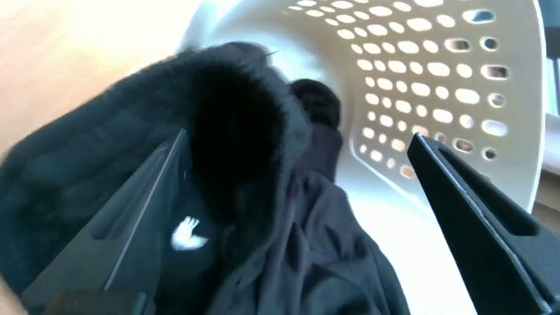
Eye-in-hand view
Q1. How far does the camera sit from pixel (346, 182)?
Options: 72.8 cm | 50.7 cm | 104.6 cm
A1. 50.7 cm

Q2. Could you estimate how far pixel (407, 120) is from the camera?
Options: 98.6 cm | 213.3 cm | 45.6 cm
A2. 45.6 cm

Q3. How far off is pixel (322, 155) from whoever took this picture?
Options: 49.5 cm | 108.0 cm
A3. 49.5 cm

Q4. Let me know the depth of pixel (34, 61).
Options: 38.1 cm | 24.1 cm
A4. 38.1 cm

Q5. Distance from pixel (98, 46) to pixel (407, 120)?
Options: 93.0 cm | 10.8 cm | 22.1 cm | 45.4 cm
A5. 45.4 cm

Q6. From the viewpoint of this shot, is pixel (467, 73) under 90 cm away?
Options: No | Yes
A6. Yes

